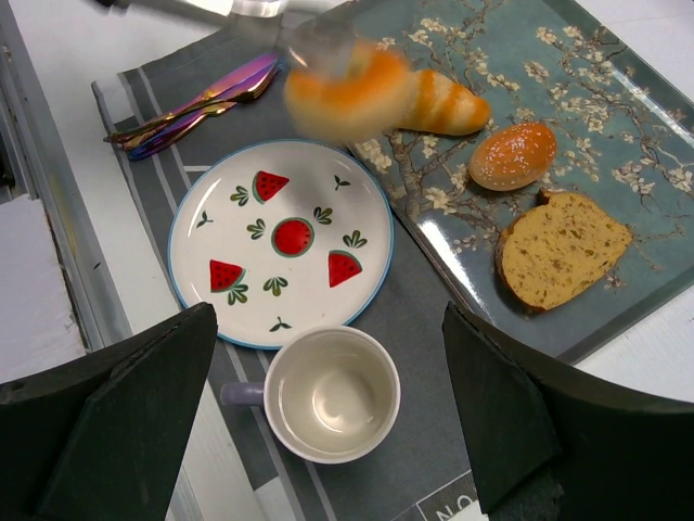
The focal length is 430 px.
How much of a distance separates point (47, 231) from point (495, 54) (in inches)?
19.91

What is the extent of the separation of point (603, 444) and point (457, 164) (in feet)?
1.26

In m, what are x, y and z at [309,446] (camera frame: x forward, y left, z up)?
(0.264, 0.024, -0.112)

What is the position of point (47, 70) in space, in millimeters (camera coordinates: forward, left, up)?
(502, 359, 235)

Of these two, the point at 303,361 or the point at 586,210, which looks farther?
the point at 586,210

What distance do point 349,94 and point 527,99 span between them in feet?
0.79

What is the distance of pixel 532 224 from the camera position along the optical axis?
365 millimetres

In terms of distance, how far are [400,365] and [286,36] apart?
266 mm

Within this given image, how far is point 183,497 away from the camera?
13.16 inches

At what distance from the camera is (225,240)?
40.0cm

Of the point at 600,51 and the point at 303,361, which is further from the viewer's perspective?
the point at 600,51

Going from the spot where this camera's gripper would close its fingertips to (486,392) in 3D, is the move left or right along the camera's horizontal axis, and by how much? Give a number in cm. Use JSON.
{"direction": "right", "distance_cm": 4.2}

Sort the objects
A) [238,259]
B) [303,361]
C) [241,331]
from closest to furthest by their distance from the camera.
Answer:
[303,361] < [241,331] < [238,259]

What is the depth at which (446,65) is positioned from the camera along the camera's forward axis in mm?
461

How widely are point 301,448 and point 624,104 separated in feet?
1.48

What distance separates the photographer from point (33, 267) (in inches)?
16.10

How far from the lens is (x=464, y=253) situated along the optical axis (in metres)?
0.39

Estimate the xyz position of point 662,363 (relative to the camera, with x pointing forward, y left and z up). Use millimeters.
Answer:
(344, -258, -79)

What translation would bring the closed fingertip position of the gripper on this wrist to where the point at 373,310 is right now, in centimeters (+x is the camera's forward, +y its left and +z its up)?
(22.2, -2.9, -2.2)

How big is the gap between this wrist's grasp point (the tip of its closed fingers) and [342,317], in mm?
215

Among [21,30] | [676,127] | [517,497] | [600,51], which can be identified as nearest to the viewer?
[517,497]

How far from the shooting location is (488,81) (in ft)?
1.48

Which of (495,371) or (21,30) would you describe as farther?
(21,30)

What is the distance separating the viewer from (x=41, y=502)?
0.07 m

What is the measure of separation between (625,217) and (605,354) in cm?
13.2

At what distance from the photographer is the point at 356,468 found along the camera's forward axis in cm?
32.9

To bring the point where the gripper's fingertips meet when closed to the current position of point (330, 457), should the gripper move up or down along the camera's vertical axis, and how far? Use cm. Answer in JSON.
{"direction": "down", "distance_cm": 9.5}
